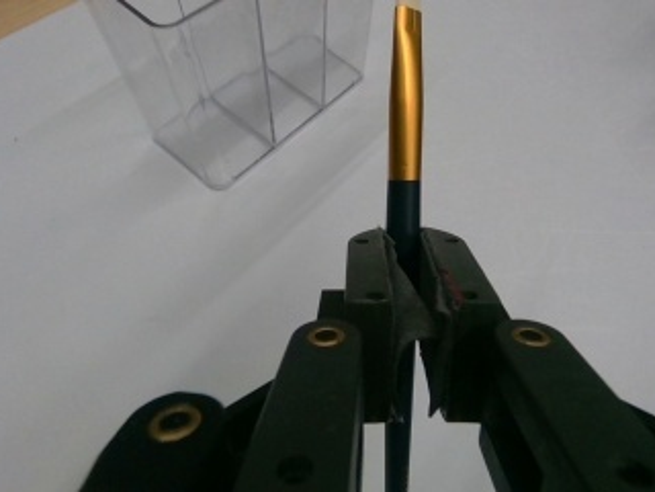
### Is the point at 207,89 or is the point at 502,35 the farther one from the camera? Tell me briefly.
Looks like the point at 502,35.

### Which of the point at 613,326 and the point at 518,64 is at the front, depth-wise? Tell me briefly.
Closer: the point at 613,326

### Camera-to-point at 95,62 range? Tell me briefly.
It's 0.287 m away.

### How far off is the point at 29,314 from whoever took this picture? Tell me briefly.
Looks like 0.211 m.

### What's the distance from my viewpoint to the point at 598,359? Tell me briefly.
0.208 m, roughly.

